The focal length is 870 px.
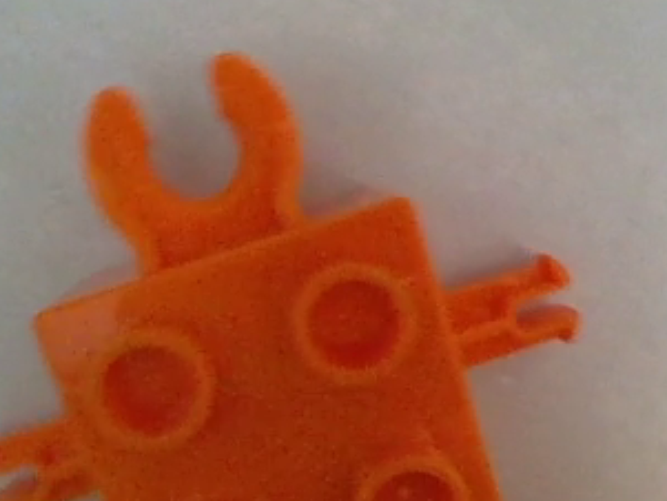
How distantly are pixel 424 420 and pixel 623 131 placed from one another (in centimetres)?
4.0

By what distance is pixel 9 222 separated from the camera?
85mm

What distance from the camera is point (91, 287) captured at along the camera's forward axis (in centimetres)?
8.4

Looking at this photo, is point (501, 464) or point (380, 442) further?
point (501, 464)

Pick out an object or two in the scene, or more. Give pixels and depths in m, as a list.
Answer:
- orange studded lego plate [284, 433]: 0.068 m

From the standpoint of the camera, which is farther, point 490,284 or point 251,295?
point 490,284

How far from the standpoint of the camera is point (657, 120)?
0.089 metres

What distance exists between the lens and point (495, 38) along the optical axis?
8.7 cm

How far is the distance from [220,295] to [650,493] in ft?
0.185

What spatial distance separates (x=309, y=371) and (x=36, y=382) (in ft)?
0.111

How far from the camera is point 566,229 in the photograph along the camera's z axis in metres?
0.090

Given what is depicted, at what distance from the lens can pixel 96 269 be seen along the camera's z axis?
86 millimetres

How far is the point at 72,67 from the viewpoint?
0.276ft

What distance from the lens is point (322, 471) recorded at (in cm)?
6.8

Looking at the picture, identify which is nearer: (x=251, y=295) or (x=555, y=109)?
(x=251, y=295)

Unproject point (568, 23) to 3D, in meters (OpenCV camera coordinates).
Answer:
(0.023, -0.023, 0.088)

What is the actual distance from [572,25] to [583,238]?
21 millimetres

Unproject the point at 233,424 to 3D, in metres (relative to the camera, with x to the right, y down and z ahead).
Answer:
(-0.008, 0.014, 0.067)
